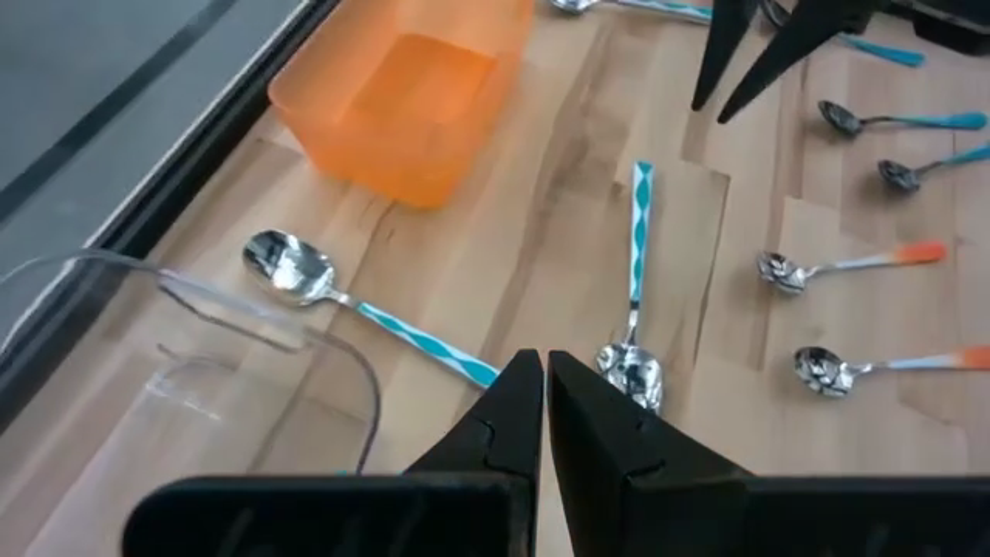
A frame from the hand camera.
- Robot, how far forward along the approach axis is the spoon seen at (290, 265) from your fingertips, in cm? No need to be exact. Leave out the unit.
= 20
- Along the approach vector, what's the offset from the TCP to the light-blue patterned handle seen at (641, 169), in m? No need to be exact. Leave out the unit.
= 0.29
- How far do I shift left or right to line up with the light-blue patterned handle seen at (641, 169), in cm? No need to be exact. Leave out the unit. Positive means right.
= 10
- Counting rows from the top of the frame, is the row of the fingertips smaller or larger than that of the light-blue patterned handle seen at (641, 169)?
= larger
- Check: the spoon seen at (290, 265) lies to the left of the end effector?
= yes
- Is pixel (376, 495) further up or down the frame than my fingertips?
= down
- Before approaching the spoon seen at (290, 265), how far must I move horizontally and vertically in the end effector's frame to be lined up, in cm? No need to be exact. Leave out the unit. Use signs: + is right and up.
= [-14, -4]
